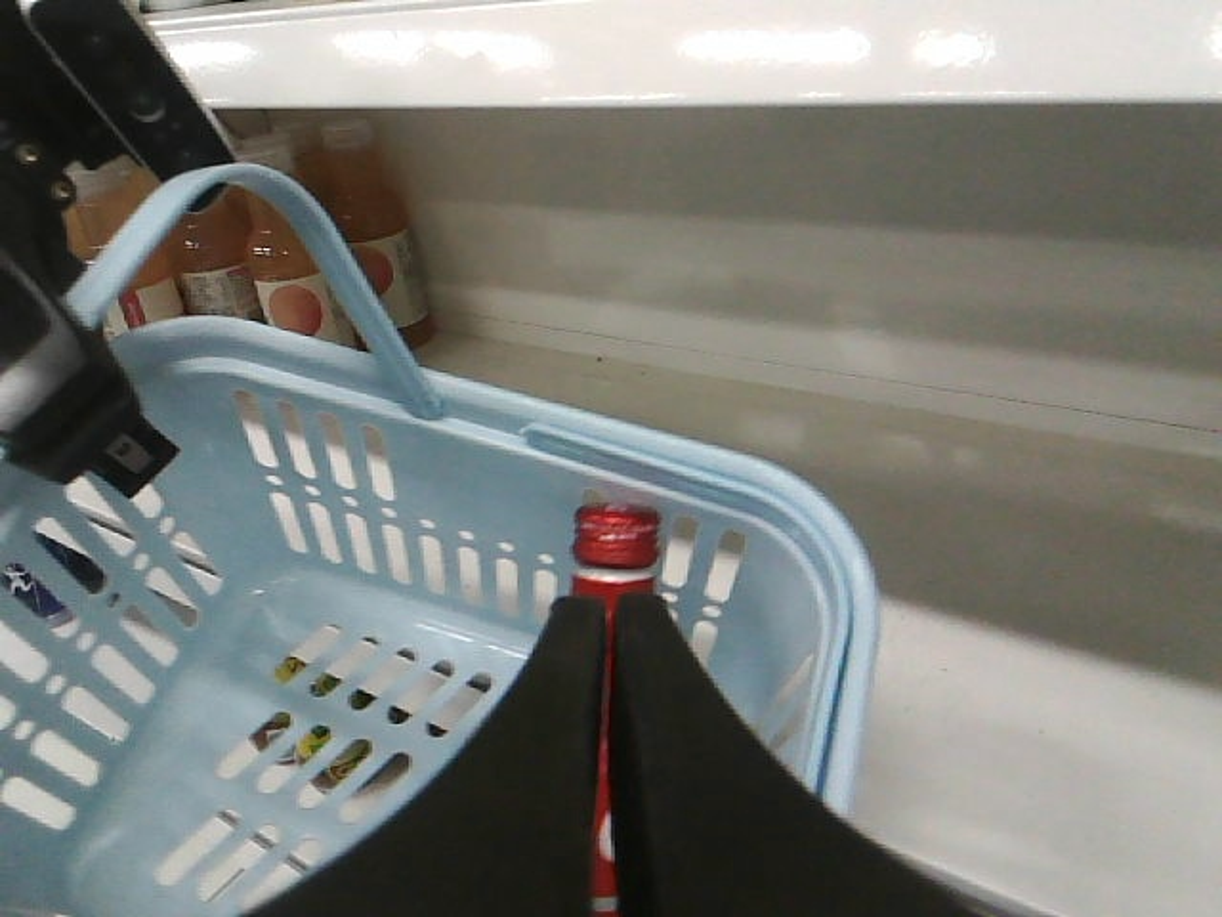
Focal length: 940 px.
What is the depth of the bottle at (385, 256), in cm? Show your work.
True size: about 19.6 cm
Edge pixels: (332, 123), (421, 345)
Size in pixels = sqrt((421 - 332)^2 + (345 - 123)^2) = 239 px
Depth = focal length * true size / size in pixels = 940 * 19.6 / 239 = 77.1 cm
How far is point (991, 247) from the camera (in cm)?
57.6
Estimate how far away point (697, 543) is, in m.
0.302
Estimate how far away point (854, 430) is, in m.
0.637
